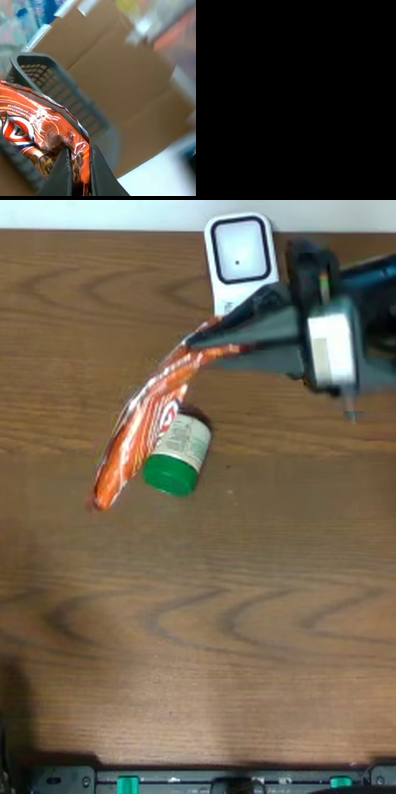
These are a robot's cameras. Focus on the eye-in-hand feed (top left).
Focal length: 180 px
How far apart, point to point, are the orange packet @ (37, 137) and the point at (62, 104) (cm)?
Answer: roughly 65.1 cm
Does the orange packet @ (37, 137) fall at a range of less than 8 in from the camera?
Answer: yep
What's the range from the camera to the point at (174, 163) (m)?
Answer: That's 0.831 m.
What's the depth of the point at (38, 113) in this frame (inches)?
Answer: I'd say 4.1 in.
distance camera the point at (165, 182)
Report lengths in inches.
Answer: Close to 30.3 in.
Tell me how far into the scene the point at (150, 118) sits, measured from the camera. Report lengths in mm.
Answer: Its depth is about 883 mm.
